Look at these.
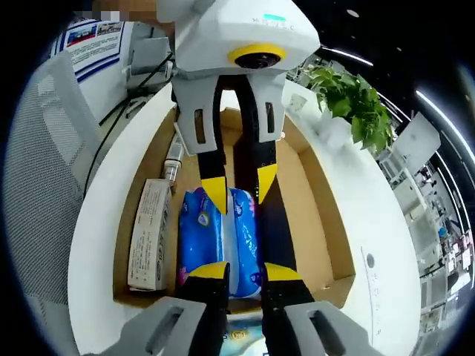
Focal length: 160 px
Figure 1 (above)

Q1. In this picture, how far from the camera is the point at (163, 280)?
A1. ~4.9 inches.

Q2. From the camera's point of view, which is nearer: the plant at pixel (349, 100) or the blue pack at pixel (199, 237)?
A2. The blue pack.

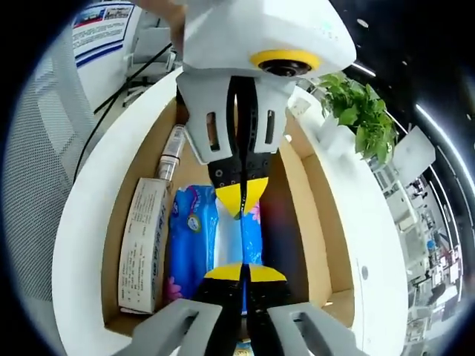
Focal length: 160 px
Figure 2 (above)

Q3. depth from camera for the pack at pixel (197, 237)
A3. ~5.3 inches.

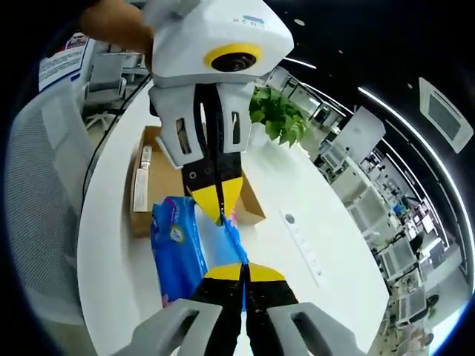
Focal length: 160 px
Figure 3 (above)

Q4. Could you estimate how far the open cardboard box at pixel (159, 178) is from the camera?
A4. ~14.5 inches.

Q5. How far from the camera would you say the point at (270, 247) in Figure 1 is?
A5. ~6.4 inches.

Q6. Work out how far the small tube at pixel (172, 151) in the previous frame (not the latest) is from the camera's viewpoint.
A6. ~7.8 inches.

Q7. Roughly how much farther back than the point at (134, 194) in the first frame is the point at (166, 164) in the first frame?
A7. ~3.6 inches.

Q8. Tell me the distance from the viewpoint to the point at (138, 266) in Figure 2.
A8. ~3.4 inches.

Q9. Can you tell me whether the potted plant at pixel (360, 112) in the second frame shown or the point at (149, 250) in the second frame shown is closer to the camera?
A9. The point at (149, 250) in the second frame shown.

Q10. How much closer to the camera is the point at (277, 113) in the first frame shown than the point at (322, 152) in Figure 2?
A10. 14.7 inches.

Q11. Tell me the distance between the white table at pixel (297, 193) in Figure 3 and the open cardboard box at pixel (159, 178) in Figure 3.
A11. ~21.1 inches.

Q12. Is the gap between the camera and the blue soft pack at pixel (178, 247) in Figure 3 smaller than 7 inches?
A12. Yes.

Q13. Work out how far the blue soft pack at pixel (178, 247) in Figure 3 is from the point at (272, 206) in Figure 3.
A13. ~16.5 inches.

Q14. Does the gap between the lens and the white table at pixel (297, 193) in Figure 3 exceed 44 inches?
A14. No.

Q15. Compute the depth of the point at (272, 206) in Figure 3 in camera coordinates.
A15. ~20.3 inches.

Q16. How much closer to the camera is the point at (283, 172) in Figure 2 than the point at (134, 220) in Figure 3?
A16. 1.3 inches.

